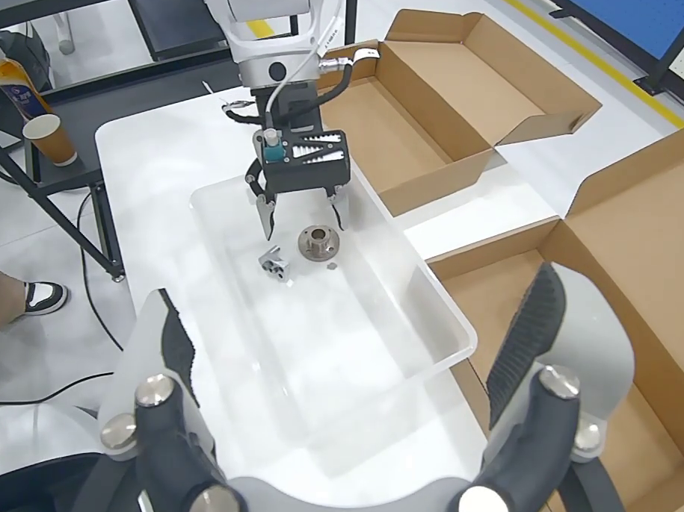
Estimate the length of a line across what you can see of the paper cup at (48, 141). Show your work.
True size ≈ 11.1 cm
Edges: (37, 117), (61, 166)
Size in the image = sqrt((61 - 37)^2 + (166 - 117)^2) = 55 px
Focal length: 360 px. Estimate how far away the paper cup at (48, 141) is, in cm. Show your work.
Distance from the camera = focal length * true size / size in the image = 360 * 11.1 / 55 = 72.7 cm
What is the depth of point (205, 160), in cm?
54.6
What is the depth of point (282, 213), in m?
0.502
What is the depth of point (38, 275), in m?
1.035
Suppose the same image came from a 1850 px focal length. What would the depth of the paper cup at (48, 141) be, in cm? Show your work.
Distance from the camera = focal length * true size / size in the image = 1850 * 11.1 / 55 = 373.4 cm
